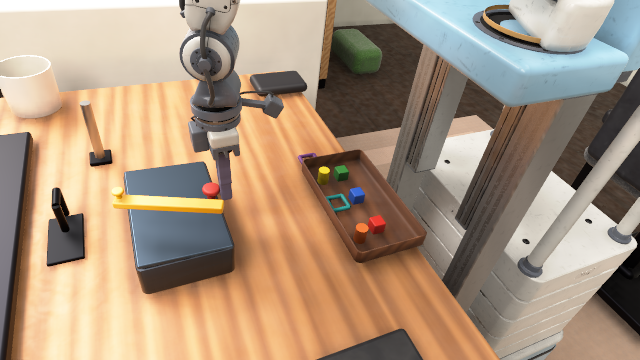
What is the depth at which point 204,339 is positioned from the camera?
58.6 centimetres

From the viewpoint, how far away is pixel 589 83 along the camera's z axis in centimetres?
48.3

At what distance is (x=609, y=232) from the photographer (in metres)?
1.045

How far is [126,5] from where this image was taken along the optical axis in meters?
1.051

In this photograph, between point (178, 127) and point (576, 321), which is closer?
point (178, 127)

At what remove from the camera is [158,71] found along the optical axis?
118.5 centimetres

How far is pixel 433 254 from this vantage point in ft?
4.029

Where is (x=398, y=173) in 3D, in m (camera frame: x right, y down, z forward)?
(0.206, -0.017, 1.115)

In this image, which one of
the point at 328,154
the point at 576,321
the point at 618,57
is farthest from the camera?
the point at 576,321

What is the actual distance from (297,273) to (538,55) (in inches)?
17.97

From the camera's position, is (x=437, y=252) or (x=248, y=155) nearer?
(x=248, y=155)

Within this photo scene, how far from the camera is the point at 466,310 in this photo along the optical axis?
3.518ft

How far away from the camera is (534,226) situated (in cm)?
104.1

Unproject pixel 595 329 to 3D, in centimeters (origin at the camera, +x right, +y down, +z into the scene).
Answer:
(99.7, 54.1, 153.5)

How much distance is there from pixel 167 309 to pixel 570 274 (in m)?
0.853

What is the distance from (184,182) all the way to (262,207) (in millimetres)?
148

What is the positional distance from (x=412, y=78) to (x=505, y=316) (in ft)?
7.328

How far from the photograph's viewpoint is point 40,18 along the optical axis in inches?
39.11

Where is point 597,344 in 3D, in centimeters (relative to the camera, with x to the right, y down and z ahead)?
(97.4, 57.8, 148.9)

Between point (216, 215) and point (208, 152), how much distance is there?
0.257 m

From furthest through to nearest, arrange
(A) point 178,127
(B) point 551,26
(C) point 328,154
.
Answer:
(A) point 178,127
(C) point 328,154
(B) point 551,26

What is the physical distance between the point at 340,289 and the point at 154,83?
748mm

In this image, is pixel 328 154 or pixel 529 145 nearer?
pixel 529 145
